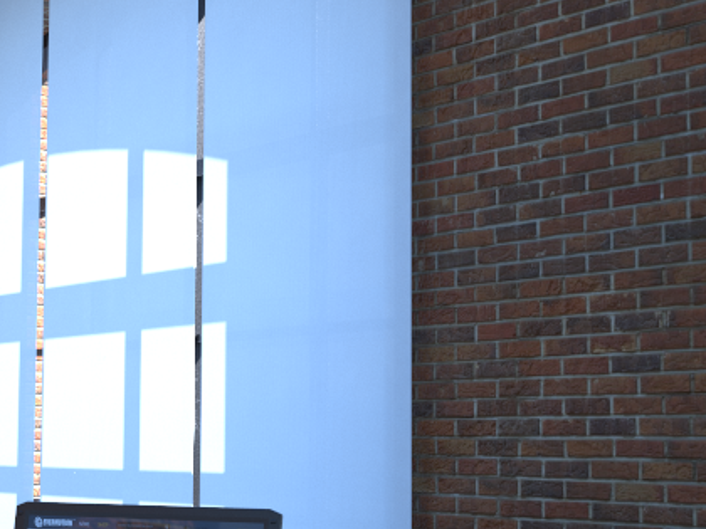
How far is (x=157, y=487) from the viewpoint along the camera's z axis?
6356 mm

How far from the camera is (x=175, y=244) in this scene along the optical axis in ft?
21.0

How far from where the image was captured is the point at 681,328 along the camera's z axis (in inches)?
182

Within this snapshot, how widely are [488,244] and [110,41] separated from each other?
2521 millimetres

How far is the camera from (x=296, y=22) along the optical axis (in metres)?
5.94

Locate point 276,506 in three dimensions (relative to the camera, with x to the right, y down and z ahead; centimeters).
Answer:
(-30, 94, 578)

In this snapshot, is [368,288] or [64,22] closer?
[368,288]

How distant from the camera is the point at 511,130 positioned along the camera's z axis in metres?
5.19

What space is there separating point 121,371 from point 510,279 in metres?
2.20

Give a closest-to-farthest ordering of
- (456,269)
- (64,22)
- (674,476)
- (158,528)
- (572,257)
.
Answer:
(158,528) → (674,476) → (572,257) → (456,269) → (64,22)

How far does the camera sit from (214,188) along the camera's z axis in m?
6.24

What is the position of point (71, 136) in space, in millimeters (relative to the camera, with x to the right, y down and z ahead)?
(-1352, -617, 7092)

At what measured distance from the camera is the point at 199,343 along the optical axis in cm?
709

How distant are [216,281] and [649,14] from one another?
218 centimetres

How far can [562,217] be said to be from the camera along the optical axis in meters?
5.00

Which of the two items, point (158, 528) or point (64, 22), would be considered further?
point (64, 22)

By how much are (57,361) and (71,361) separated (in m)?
0.12

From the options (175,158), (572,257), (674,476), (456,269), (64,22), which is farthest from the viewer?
(64,22)

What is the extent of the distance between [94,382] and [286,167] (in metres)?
1.57

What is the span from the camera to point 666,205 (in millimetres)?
4714

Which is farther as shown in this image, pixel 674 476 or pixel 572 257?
pixel 572 257

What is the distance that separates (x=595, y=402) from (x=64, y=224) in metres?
3.17

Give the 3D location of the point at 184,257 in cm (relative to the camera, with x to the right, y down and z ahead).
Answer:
(-72, -3, 635)
